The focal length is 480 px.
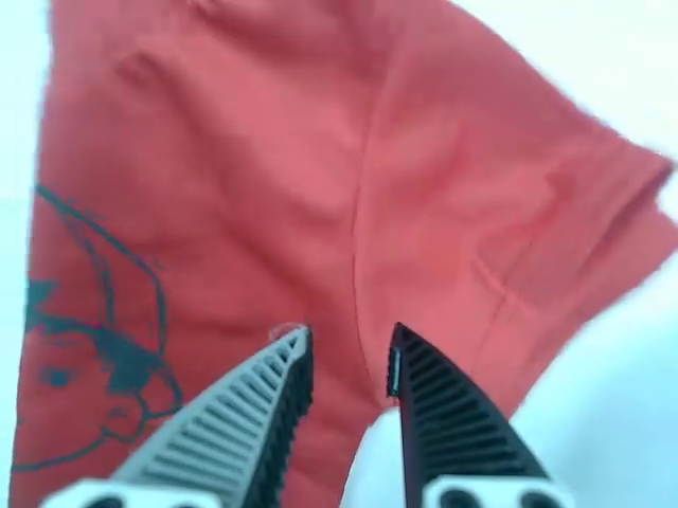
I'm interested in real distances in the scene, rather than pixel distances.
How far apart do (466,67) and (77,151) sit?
14.0 cm

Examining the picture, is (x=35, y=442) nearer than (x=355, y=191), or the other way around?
(x=355, y=191)

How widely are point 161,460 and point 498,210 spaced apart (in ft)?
0.45

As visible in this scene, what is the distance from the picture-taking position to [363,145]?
170mm

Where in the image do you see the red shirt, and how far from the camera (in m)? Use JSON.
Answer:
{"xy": [245, 170], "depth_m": 0.170}

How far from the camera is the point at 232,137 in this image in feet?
0.55

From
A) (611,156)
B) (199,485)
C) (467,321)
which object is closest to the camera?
(199,485)

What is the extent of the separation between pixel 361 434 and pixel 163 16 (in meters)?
0.18

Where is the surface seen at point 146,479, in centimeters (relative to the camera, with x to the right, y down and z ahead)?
(-3.1, 3.7, 7.8)

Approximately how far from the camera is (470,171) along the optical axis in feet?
0.56

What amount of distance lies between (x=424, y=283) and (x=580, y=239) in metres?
0.06

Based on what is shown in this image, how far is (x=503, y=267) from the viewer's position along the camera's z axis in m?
0.18

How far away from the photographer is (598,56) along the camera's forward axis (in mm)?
156

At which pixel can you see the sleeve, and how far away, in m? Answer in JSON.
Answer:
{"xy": [551, 234], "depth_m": 0.174}

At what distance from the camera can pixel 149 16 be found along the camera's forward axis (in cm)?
16.3

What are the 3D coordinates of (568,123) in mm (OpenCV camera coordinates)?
(77, -44, 163)

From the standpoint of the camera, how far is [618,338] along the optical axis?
18.3 cm

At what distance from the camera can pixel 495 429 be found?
9.2cm

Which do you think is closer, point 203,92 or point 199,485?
point 199,485
